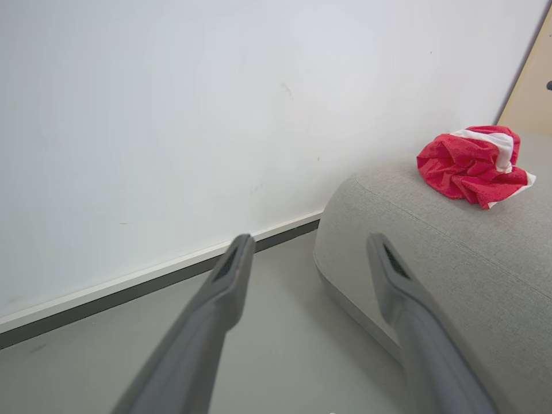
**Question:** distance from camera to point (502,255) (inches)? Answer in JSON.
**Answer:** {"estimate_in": 13.7}

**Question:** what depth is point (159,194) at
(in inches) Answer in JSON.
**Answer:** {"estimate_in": 22.3}

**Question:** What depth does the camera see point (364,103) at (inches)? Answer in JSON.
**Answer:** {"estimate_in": 30.2}

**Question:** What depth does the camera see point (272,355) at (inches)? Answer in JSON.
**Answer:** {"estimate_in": 21.9}

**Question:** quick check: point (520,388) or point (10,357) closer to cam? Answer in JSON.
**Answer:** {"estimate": "point (520,388)"}

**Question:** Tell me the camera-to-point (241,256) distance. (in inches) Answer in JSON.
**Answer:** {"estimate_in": 3.7}

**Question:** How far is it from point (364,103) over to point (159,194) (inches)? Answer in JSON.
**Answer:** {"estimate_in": 22.7}

